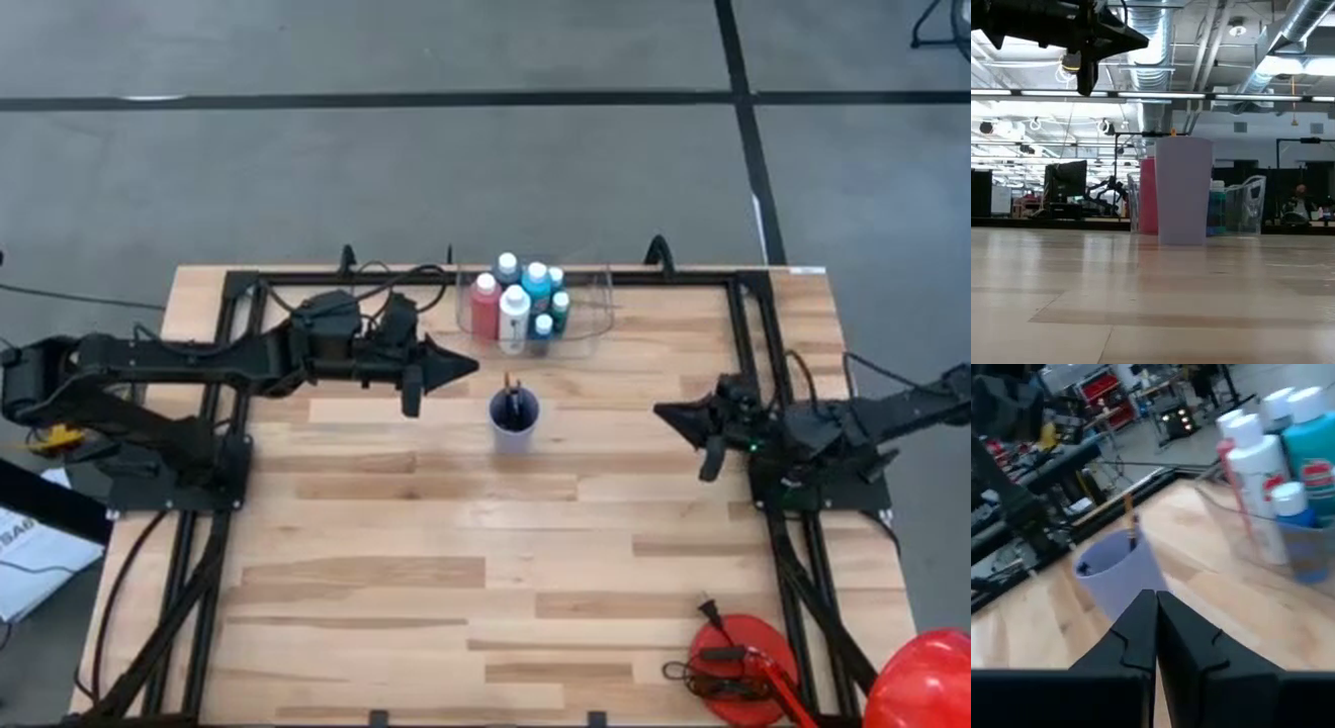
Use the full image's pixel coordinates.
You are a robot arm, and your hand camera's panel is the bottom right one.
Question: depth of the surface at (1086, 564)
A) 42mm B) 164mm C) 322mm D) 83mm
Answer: C

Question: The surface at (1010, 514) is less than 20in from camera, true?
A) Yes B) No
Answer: B

